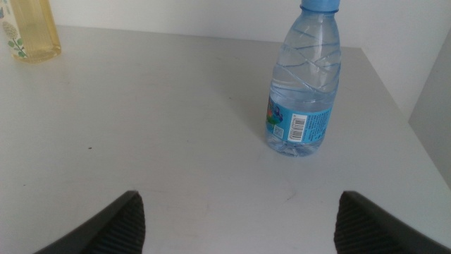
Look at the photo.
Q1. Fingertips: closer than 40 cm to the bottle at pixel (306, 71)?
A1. yes

